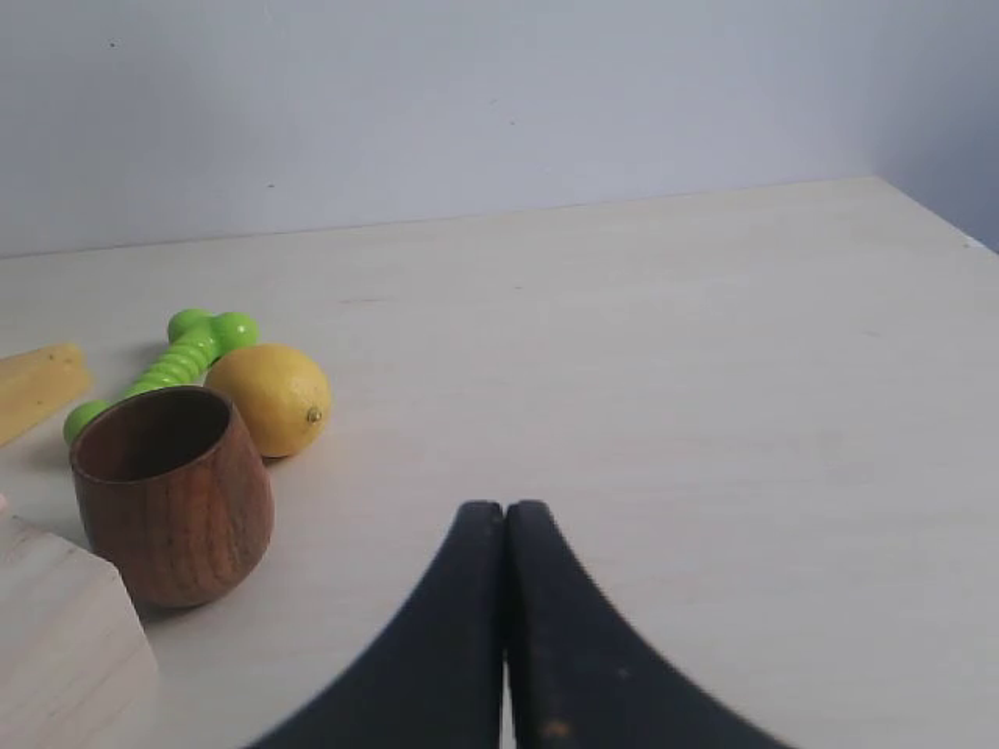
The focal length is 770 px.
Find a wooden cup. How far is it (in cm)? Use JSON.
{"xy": [167, 490], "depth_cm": 29.0}
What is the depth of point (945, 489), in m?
0.365
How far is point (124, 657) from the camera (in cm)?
28.5
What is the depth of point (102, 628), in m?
0.273
